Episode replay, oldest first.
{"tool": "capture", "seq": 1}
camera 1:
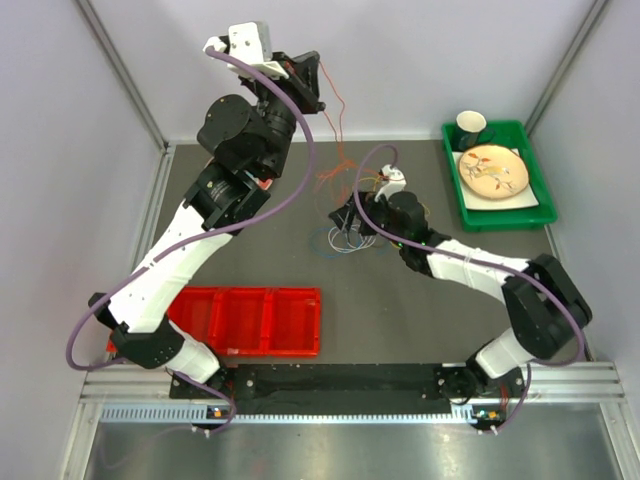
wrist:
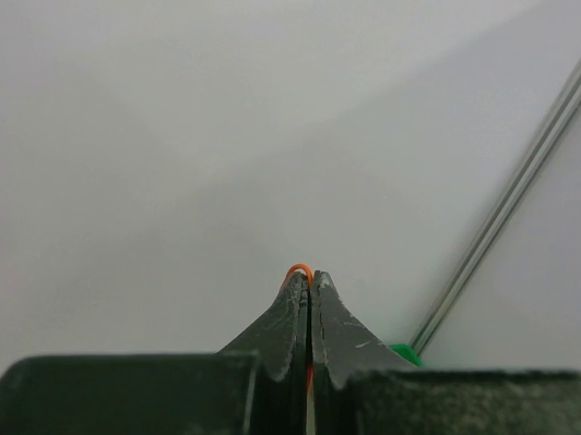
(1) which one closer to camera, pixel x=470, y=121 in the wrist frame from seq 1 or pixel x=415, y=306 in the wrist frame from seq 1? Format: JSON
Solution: {"answer": "pixel x=470, y=121 in the wrist frame from seq 1"}
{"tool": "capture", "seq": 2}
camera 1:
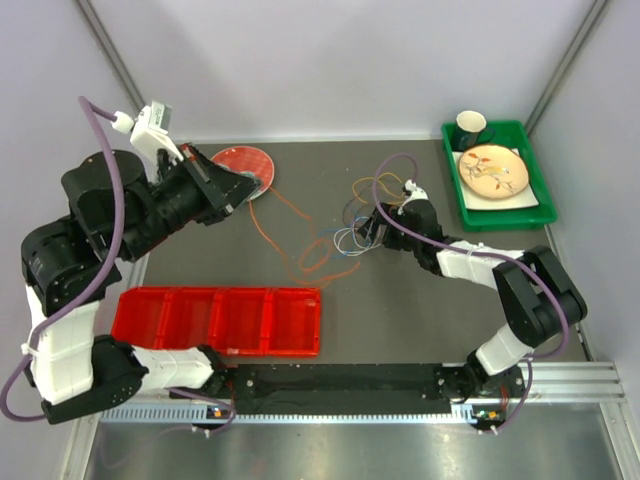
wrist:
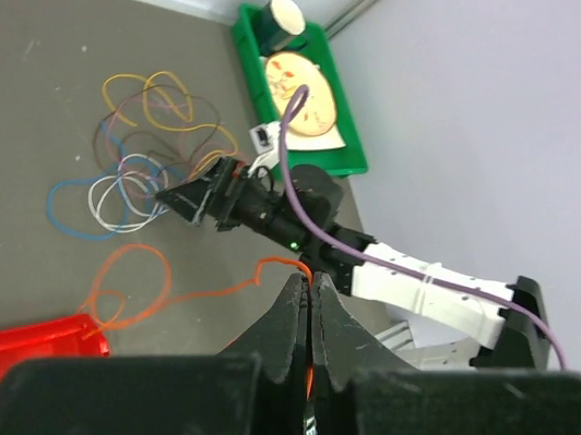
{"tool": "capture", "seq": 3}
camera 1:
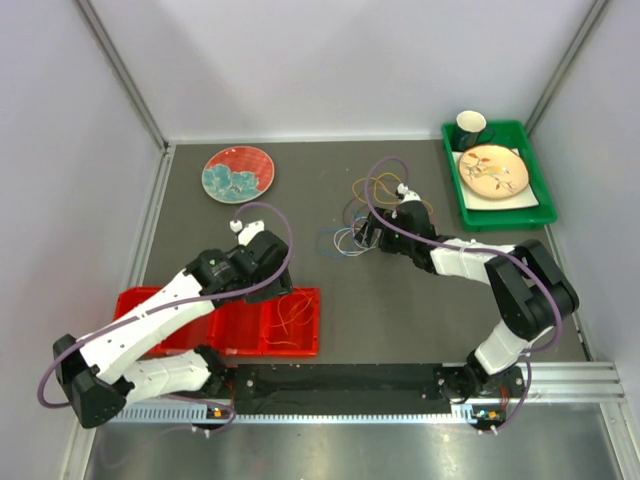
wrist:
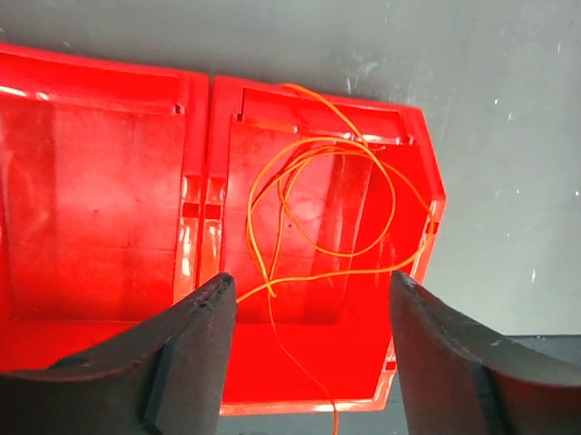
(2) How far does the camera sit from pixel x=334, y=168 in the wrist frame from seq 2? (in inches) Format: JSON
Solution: {"answer_in": 38.6}
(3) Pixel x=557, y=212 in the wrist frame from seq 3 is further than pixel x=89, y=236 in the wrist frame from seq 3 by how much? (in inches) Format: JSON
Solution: {"answer_in": 2.5}
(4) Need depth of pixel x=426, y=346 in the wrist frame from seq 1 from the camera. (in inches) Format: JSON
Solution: {"answer_in": 38.9}
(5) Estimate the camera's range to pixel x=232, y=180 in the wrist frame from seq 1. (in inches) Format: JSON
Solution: {"answer_in": 23.8}
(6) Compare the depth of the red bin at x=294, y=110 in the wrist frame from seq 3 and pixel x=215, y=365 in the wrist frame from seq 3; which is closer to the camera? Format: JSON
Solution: {"answer": "pixel x=215, y=365 in the wrist frame from seq 3"}
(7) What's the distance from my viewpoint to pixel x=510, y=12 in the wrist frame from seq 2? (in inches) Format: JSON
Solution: {"answer_in": 30.5}
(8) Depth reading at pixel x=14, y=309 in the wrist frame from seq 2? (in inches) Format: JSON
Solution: {"answer_in": 20.5}
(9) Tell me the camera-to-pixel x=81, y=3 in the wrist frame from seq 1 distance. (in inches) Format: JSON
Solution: {"answer_in": 17.2}
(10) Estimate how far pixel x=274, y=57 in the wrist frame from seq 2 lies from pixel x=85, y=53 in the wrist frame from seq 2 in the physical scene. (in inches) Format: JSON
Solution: {"answer_in": 15.1}
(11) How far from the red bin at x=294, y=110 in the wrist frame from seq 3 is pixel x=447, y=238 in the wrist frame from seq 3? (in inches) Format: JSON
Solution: {"answer_in": 6.6}
